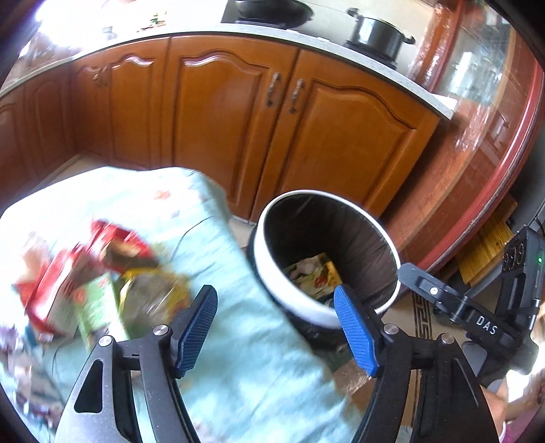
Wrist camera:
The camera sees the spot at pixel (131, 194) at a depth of 9 inches.
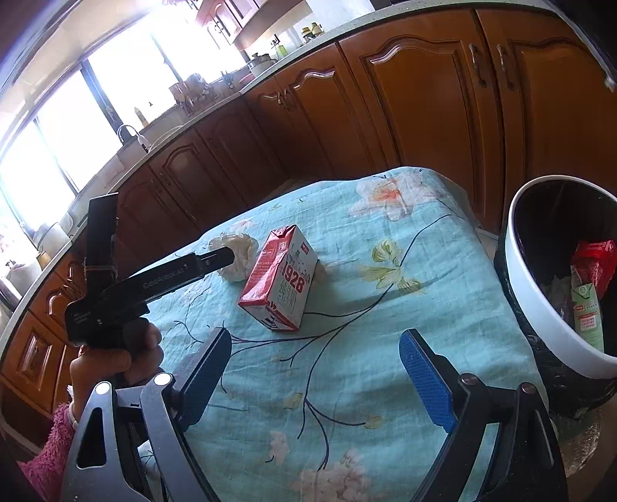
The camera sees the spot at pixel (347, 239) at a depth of 9 inches.
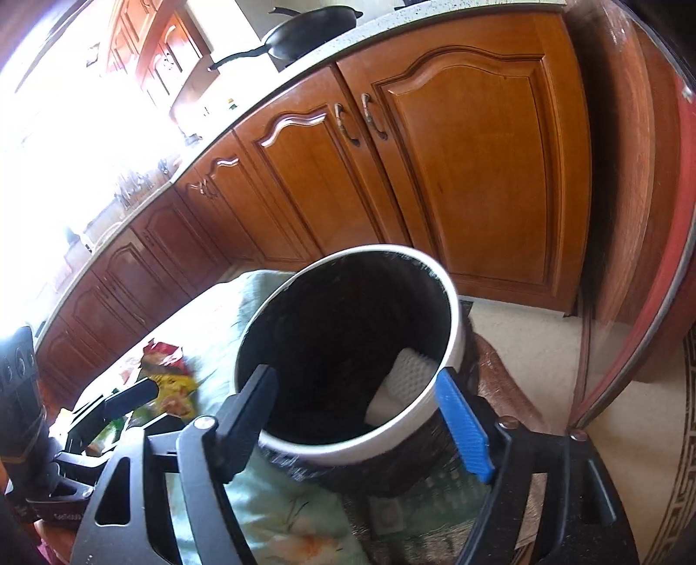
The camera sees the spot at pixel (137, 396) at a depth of 6 inches.
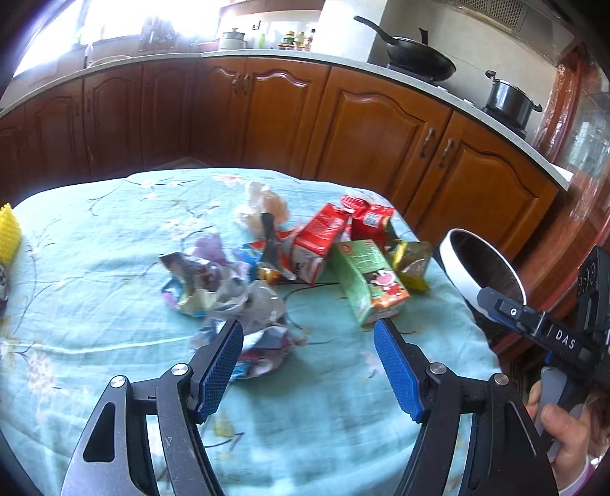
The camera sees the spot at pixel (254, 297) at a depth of 6 inches.
